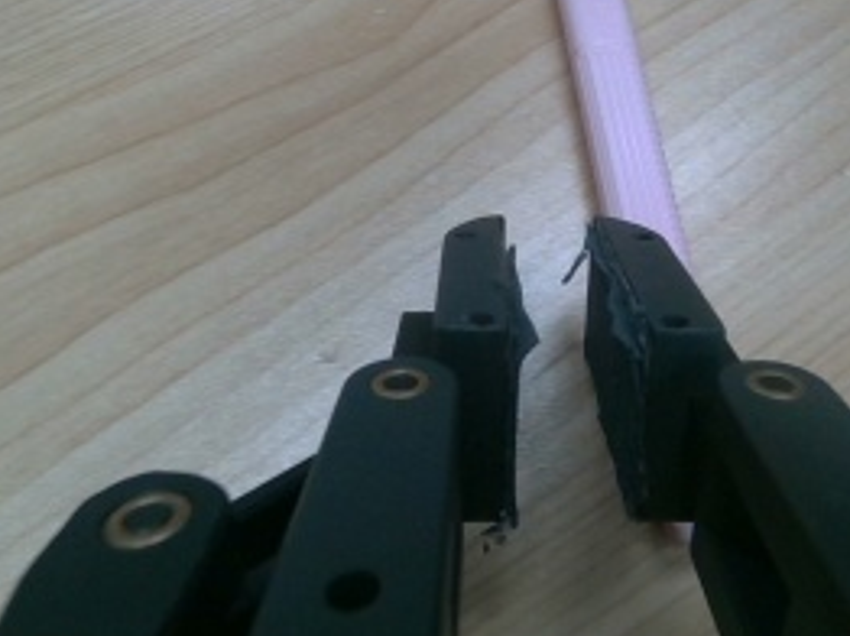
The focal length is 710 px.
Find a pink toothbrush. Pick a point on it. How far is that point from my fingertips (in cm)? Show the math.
Where the fingertips would meet: at (565, 301), depth ≈ 11.2 cm
Pink toothbrush: at (624, 150), depth ≈ 12.5 cm
Forward = object depth − fingertip depth = 12.5 − 11.2 = 1.3 cm
Right of the fingertips ≈ 1.2 cm
Down from the fingertips ≈ -2.7 cm
Distance = √(forward² + right² + down²) = √(1.3² + 1.2² + (-2.7)²) = 3.2 cm
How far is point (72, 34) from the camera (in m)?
0.133
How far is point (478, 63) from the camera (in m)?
0.136
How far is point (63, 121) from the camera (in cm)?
12.6
